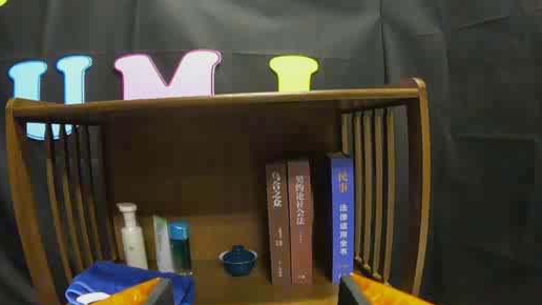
Question: Can you tell how far the spot at pixel (527, 4) is from the camera?
Answer: About 25.7 in.

Question: Estimate the camera's range to the spot at pixel (80, 280).
Answer: About 17.1 in.

Question: Range to the spot at pixel (54, 55)?
Answer: About 38.0 in.

